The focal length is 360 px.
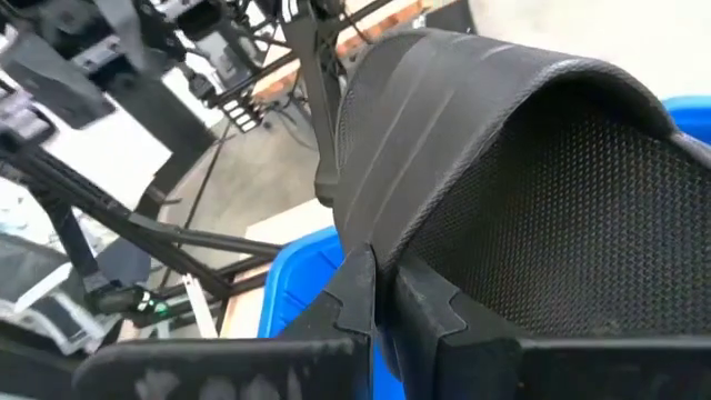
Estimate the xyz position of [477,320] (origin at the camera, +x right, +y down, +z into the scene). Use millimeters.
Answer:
(21, 21, 63)

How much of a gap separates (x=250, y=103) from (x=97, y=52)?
1.482 meters

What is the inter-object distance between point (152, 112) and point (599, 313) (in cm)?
367.8

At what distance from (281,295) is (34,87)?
0.887 ft

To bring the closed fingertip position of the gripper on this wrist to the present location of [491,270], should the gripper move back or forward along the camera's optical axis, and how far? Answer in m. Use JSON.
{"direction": "forward", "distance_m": 0.034}

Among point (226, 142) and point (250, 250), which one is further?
point (226, 142)

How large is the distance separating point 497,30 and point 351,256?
9.139 ft

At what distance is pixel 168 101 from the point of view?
3271 mm

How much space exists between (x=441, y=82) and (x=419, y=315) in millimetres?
68

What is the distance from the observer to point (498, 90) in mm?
85

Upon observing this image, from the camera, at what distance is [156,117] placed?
3.216 meters

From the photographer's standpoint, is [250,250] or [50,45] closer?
[50,45]

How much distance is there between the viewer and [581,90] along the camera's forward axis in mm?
114

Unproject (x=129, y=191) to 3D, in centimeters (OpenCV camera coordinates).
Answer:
(-178.6, -4.5, 285.4)

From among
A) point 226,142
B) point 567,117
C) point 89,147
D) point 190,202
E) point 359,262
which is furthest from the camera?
point 226,142

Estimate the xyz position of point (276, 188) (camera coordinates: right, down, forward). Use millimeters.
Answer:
(-553, -64, 2562)

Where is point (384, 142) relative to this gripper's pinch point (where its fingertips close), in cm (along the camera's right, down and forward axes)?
(0.0, -3.7, 1.3)

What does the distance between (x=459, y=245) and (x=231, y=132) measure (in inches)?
154.12

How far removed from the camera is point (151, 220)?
606 mm

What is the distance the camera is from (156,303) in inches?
32.10

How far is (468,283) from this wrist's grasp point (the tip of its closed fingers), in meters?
0.050

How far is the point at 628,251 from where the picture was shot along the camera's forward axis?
0.115m

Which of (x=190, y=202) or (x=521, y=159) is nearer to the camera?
(x=521, y=159)

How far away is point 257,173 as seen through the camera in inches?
112.42

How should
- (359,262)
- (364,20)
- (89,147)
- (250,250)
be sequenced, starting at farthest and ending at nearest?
(89,147)
(364,20)
(250,250)
(359,262)

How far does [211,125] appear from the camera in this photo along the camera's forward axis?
12.211 feet

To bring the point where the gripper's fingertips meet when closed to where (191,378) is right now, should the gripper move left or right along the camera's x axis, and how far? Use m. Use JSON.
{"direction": "left", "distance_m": 0.027}
